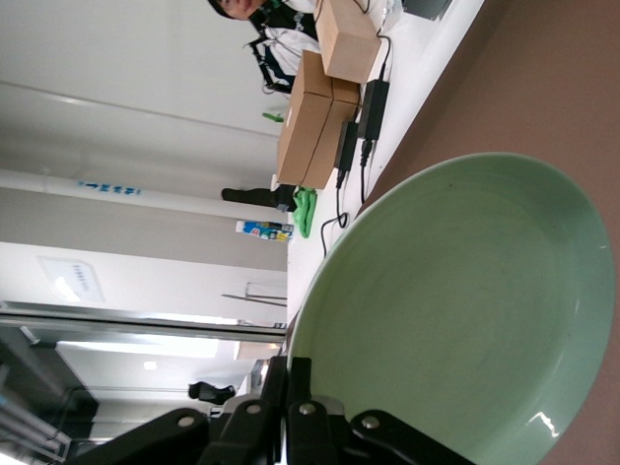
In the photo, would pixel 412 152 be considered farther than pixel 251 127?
No

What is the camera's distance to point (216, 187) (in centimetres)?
300.4

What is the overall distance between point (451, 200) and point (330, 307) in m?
0.067

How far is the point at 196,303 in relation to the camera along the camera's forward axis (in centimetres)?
308.0

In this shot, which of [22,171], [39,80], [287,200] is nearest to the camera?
[287,200]

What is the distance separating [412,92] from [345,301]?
521 millimetres

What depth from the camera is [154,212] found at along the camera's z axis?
2875 mm

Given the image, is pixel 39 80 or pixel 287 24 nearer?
pixel 287 24

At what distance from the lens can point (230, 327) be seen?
4.058ft

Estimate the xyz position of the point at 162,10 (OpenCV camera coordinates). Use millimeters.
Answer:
(-806, -1212, 2082)

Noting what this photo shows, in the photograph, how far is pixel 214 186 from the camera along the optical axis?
9.857 feet

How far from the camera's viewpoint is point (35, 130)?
2658 mm

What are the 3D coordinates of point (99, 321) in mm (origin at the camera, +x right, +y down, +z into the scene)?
(-634, 268, 1144)

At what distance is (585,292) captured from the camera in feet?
0.597

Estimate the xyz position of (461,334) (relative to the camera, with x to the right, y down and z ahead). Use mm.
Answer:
(76, 51, 190)

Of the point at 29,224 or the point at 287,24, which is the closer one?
the point at 287,24

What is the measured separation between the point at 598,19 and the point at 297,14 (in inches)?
55.73

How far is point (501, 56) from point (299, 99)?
54.7cm

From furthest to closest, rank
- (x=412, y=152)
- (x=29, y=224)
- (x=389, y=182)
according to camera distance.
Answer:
(x=29, y=224) > (x=389, y=182) > (x=412, y=152)

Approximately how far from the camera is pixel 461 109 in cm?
44.1

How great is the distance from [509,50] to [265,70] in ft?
3.830

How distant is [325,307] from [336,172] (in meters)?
0.811

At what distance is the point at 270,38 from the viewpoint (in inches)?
60.21
